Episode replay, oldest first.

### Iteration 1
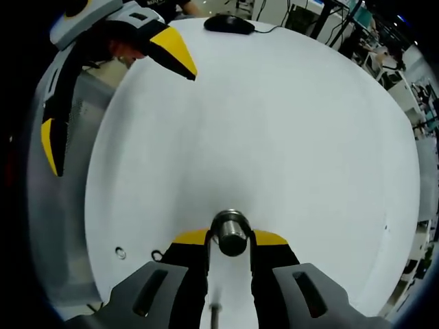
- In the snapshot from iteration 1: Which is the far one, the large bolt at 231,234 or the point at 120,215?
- The point at 120,215.
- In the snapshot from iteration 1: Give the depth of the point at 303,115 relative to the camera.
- About 171 mm.

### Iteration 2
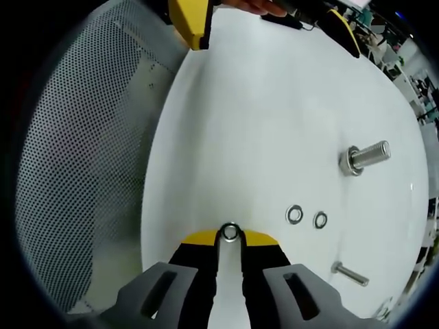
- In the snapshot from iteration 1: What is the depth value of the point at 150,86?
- About 178 mm.
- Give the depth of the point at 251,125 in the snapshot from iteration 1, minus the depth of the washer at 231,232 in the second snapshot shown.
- 45 mm.
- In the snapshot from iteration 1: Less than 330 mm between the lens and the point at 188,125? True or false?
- True.
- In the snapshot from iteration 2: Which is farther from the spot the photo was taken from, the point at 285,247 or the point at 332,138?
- The point at 332,138.
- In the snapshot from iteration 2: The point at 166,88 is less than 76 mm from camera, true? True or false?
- False.
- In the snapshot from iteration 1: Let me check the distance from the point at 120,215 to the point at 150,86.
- About 189 mm.
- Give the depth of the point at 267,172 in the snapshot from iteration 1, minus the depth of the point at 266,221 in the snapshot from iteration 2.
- 34 mm.
